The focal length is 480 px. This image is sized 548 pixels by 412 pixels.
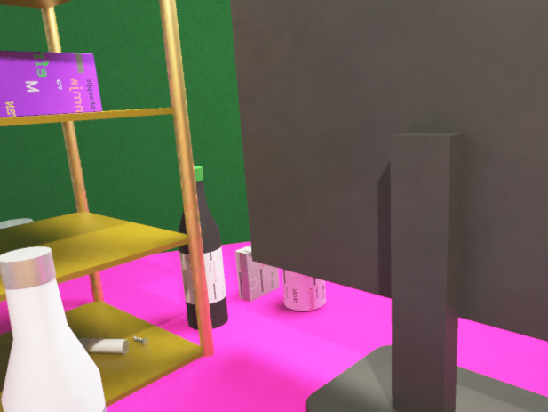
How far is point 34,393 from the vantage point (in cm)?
30.3

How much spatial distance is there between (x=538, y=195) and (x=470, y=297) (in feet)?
0.358

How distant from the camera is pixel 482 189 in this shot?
39.2 centimetres

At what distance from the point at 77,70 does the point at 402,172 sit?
0.403m

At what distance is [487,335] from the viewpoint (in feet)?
2.036

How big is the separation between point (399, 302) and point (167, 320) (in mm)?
418

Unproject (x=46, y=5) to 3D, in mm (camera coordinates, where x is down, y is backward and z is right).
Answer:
(-279, -710, -317)

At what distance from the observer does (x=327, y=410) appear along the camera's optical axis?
47.8 cm

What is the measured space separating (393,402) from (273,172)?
0.282 metres

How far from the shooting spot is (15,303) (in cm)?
30.3

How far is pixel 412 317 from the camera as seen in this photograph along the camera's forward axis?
1.425 feet

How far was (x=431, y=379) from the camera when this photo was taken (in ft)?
1.418

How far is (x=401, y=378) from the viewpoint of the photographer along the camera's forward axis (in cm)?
45.7

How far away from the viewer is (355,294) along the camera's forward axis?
786 millimetres

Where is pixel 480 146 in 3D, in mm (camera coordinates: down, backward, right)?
(-48, -387, 168)

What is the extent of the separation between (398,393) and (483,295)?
134mm

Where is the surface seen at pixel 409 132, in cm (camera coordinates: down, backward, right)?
(-6.6, -43.2, 12.1)
